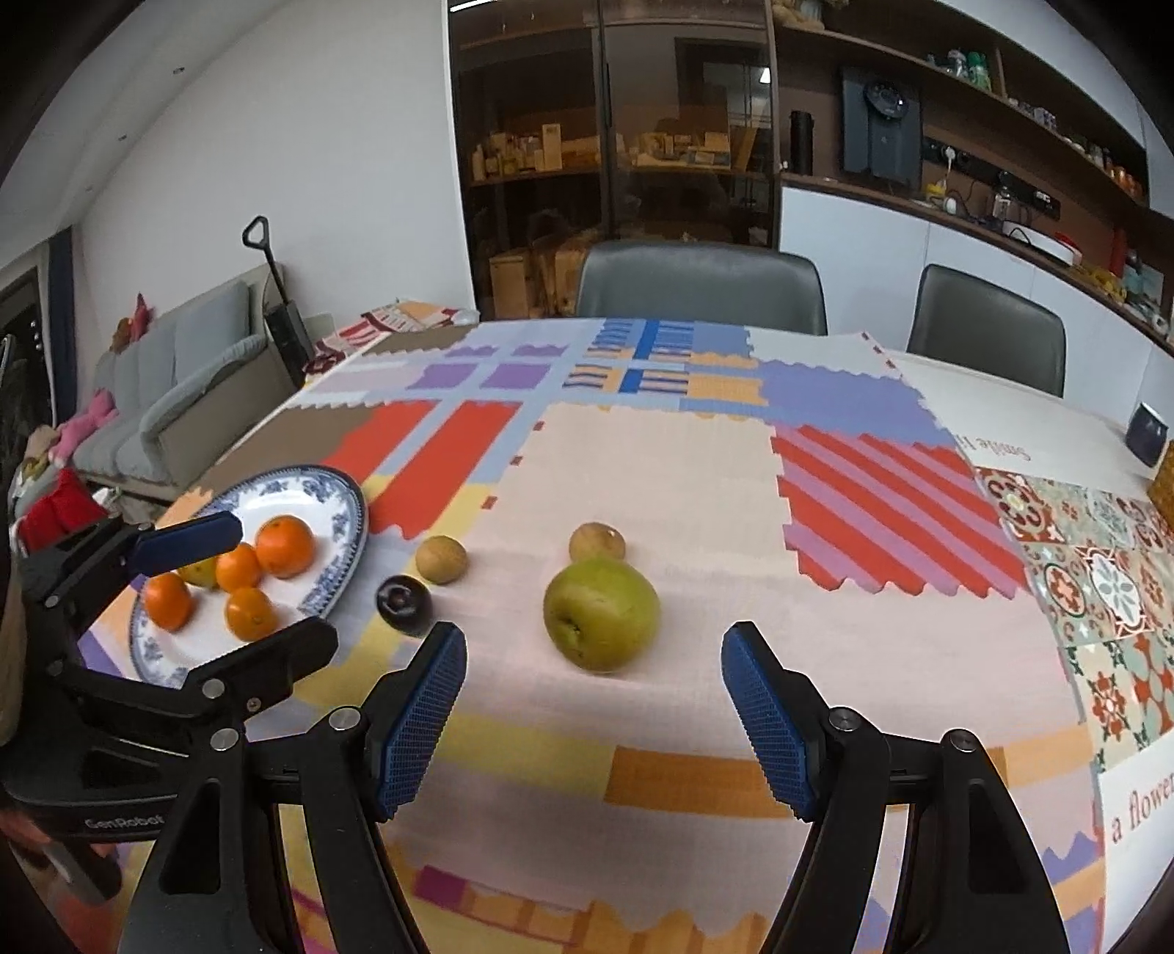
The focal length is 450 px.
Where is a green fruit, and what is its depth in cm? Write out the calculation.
Pixel: (601, 610)
Opposite edges: (560, 572), (641, 652)
Apparent size = √((641 − 560)² + (652 − 572)²) = 114 px
Physical size ≈ 4.6 cm
Distance = focal length × physical size ÷ apparent size = 450 × 4.6 ÷ 114 = 18.2 cm
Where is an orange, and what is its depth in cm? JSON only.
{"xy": [283, 541], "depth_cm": 22.4}
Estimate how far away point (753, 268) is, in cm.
56.2
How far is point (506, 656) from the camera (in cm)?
20.0
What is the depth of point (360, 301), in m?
1.581
